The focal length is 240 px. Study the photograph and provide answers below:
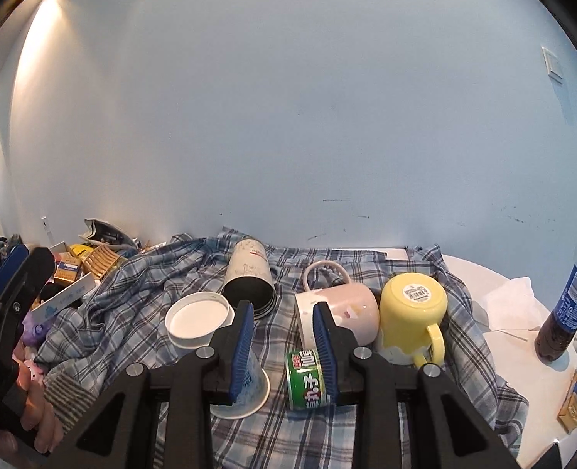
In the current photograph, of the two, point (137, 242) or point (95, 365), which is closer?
point (95, 365)

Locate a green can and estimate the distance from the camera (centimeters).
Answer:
(307, 379), 18.9 centimeters

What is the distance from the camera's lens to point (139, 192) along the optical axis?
575 millimetres

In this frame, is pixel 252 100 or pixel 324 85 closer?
pixel 324 85

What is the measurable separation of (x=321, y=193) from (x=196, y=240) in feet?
1.004

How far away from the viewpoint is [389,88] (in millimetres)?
365

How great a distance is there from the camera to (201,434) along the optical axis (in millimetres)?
40

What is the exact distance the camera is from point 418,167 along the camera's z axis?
42.1 cm

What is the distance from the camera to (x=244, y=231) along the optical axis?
56.7cm

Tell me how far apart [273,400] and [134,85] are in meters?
0.734

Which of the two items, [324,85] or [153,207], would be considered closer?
[324,85]

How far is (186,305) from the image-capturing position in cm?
19.8

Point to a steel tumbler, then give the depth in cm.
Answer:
(247,277), 35.5 cm

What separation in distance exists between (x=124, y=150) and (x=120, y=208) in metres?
0.194

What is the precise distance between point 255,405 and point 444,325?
0.843 ft

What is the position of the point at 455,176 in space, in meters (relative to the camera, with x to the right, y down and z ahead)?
(0.358, -0.128, 0.407)

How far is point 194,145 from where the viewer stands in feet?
1.611

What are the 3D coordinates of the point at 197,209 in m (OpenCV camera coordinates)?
(-0.228, -0.065, 0.565)

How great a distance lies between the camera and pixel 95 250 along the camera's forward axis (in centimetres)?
47.2
